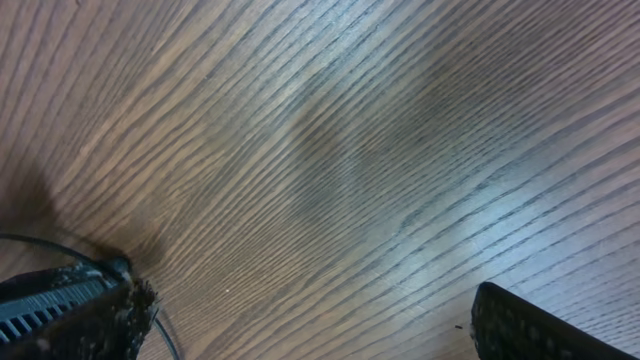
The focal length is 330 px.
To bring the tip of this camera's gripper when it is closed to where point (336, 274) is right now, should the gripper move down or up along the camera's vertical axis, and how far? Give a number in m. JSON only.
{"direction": "down", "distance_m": 0.030}

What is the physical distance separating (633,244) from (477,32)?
14.1cm

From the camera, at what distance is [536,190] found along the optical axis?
0.561 ft

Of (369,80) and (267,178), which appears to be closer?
(369,80)

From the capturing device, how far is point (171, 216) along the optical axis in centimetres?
22.7

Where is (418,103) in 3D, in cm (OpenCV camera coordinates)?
(5.2, -3.9, 16.6)

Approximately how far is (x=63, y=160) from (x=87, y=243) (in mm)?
70

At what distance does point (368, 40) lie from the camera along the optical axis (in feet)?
0.525

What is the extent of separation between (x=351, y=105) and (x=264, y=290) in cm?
14.8

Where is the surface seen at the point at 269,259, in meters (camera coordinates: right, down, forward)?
(-0.033, 0.056, 0.225)

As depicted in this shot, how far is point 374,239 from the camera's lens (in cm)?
20.2

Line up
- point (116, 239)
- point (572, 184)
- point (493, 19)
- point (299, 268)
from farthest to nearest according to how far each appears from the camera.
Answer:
point (116, 239) → point (299, 268) → point (572, 184) → point (493, 19)

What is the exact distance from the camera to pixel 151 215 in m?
0.231

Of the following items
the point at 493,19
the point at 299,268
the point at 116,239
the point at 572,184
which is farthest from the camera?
the point at 116,239

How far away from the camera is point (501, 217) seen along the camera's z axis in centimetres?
18.0

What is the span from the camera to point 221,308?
253mm

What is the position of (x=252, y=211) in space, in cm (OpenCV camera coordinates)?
(-4.2, 2.1, 21.2)

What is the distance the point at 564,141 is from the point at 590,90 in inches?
0.99

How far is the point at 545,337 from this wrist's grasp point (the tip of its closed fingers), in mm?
55

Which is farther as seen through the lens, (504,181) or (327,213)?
(327,213)

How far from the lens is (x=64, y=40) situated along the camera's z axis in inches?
7.58

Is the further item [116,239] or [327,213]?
[116,239]

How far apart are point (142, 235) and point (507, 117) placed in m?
0.249

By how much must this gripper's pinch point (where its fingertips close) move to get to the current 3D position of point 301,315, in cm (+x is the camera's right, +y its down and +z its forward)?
(-1.1, 6.6, 14.4)

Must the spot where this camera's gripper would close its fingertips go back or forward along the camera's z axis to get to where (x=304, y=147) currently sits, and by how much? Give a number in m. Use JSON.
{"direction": "forward", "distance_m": 0.093}

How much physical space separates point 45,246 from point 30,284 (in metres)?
0.057

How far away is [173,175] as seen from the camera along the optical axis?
214mm
